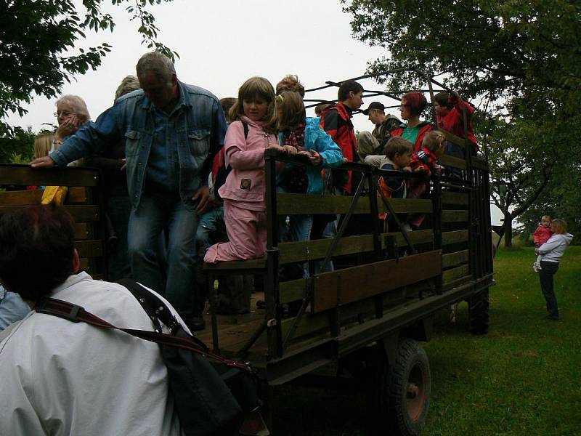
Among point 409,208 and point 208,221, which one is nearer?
point 208,221

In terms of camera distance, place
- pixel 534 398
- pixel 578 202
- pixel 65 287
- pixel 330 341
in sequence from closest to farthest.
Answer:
pixel 65 287, pixel 330 341, pixel 534 398, pixel 578 202

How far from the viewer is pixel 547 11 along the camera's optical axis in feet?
35.7

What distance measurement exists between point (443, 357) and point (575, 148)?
18.4 metres

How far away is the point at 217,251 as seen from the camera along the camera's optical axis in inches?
137

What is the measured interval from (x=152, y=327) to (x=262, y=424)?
0.56m

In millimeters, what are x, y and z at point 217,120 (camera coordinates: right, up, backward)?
(-448, 595, -3936)

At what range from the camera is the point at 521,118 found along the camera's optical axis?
19.4 metres

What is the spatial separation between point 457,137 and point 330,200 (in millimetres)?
3204

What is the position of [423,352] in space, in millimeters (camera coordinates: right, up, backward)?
(985, -990, -4742)

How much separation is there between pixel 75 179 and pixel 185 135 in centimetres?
68

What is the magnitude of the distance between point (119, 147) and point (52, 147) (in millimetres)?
422

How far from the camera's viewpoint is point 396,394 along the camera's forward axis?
13.8 feet

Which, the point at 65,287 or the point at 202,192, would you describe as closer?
the point at 65,287

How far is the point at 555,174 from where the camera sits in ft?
96.8

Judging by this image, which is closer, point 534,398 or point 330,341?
point 330,341

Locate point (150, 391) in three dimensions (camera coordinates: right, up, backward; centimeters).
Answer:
(-36, -44, -165)

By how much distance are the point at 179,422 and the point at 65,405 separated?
0.31 m

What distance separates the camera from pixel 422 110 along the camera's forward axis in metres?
6.35

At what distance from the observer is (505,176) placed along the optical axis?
120ft

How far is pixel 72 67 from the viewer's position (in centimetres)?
941

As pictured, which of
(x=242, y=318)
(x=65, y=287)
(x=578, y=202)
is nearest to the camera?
(x=65, y=287)

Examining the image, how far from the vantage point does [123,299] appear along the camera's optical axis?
173 centimetres
